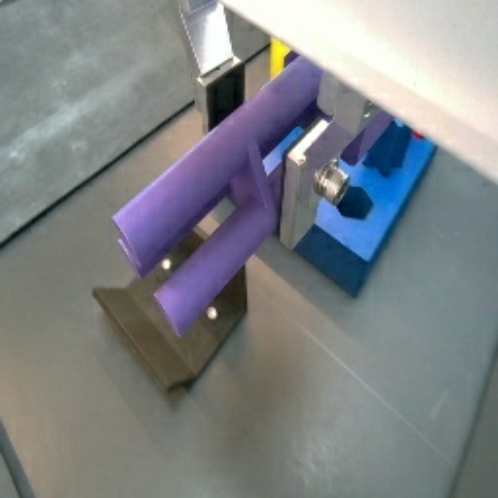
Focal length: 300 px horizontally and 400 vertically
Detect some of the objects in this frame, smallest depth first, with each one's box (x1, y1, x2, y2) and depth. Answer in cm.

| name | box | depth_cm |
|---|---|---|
| black metal bracket | [93, 231, 247, 391] | 28.6 |
| blue shape sorter block | [296, 123, 436, 296] | 30.3 |
| yellow block | [270, 39, 290, 78] | 37.7 |

